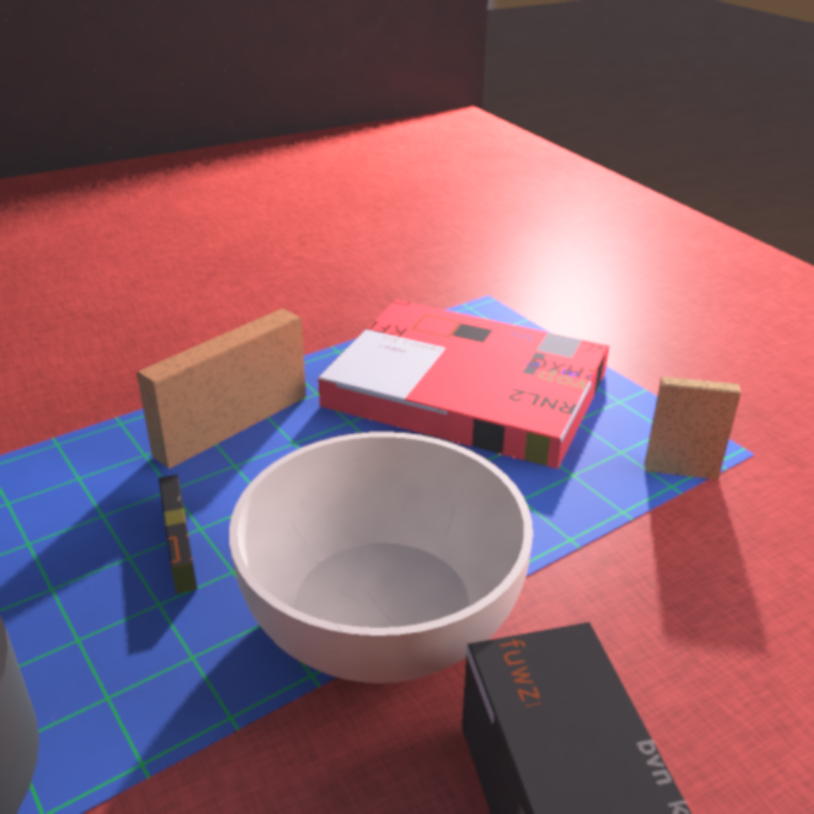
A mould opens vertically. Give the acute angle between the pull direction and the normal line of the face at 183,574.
~89°
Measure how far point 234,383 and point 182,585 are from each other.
~4.8 inches
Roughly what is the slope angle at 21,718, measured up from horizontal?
~90°
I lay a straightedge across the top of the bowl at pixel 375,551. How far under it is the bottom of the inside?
~1.8 inches
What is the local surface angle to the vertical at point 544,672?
~90°
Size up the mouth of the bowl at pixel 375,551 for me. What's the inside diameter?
~4.3 inches
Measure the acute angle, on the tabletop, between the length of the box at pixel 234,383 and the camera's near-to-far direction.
~43°
